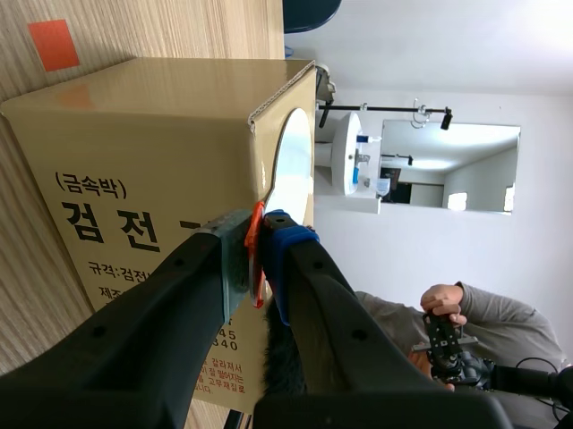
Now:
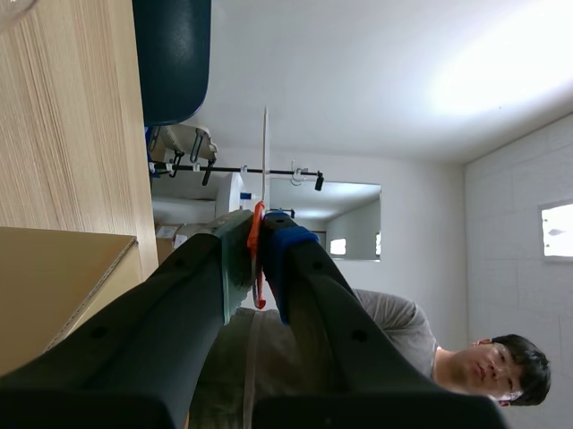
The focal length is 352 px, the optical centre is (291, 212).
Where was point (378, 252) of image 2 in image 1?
[508, 208]
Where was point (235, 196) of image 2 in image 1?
[351, 139]
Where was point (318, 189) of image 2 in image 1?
[444, 128]
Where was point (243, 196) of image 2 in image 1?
[359, 139]
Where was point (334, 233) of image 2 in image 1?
[454, 187]
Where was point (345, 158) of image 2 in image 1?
[477, 97]
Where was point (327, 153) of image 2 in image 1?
[456, 91]
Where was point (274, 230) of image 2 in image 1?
on the gripper
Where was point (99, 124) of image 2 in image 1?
[250, 14]
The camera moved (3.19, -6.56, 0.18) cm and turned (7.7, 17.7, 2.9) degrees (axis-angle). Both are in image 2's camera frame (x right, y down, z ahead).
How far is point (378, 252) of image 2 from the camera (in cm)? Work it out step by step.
In image 1: (508, 208)
Lens distortion: small
With the camera's turn undone = (508, 208) rotated by (-7.7, -17.7, -2.9) degrees = (380, 246)
Shift in y = 246 - 252 = -6 px, too small to triangulate
Estimated depth ≈ 257.7 cm
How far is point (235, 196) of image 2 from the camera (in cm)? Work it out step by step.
In image 1: (351, 139)
Lens distortion: small
With the camera's turn undone = (351, 139) rotated by (-7.7, -17.7, -2.9) degrees = (239, 188)
Shift in y = 188 - 196 = -8 px, too small to triangulate
Estimated depth ≈ 228.1 cm
